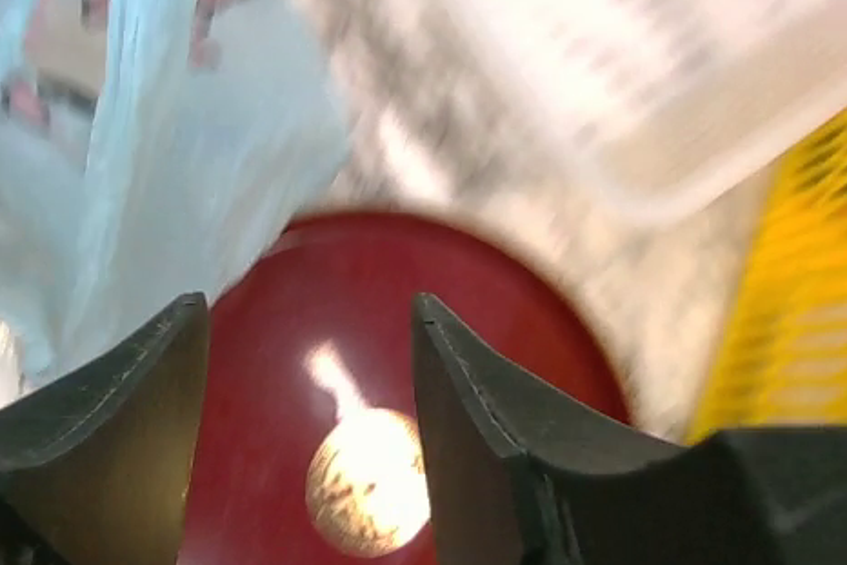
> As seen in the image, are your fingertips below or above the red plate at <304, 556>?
above
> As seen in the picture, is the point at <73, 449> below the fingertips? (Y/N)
Y
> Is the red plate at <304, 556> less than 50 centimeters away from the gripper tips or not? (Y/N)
Y
